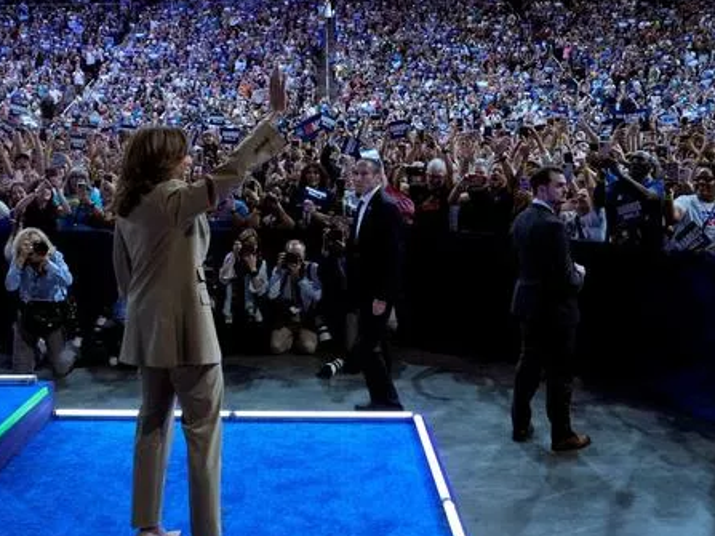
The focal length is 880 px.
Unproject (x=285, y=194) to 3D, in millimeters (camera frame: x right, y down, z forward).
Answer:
(-838, -855, 10176)

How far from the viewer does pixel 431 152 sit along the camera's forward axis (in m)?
10.9

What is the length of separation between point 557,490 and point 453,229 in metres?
3.84

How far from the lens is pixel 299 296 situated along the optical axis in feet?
27.9

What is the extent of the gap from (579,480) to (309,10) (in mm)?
27175

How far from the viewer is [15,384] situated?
5247 millimetres

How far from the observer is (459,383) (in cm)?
764

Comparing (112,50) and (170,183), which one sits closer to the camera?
(170,183)

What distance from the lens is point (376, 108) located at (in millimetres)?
23516

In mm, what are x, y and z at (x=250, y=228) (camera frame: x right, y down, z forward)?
(-1052, -392, 8573)

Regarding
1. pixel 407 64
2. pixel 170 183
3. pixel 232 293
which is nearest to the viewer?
pixel 170 183

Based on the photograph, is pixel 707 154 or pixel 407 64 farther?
pixel 407 64

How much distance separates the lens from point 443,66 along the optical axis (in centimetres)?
2691

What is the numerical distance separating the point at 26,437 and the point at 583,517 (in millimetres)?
3136

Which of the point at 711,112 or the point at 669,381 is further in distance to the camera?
the point at 711,112

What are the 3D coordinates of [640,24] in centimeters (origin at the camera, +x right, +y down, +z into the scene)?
(879, -755, 2749)

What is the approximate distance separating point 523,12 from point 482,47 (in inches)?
149

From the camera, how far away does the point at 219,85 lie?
26.1 meters

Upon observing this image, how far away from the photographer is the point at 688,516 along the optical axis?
4.92 meters

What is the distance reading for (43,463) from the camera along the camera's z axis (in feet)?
15.1

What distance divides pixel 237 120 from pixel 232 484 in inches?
669

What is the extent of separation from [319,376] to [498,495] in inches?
113

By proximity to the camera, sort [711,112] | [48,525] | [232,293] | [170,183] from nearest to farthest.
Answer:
[170,183] → [48,525] → [232,293] → [711,112]
